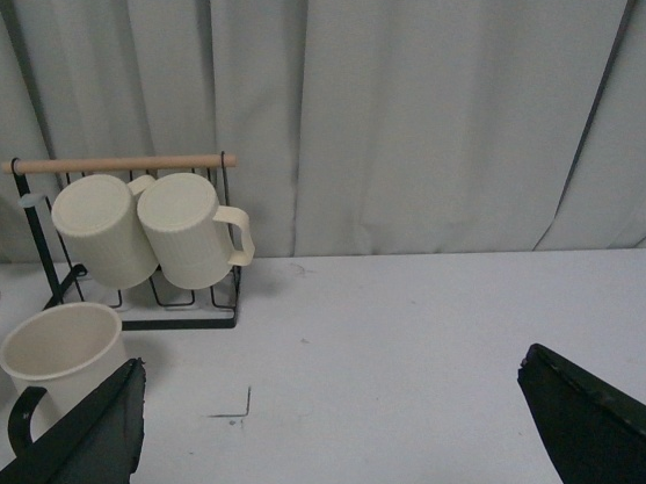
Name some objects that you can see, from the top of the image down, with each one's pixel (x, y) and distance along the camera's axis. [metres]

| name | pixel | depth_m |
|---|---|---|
| white mug | [181, 215] | 0.416 |
| white mug | [95, 215] | 0.414 |
| black dish rack | [217, 306] | 0.528 |

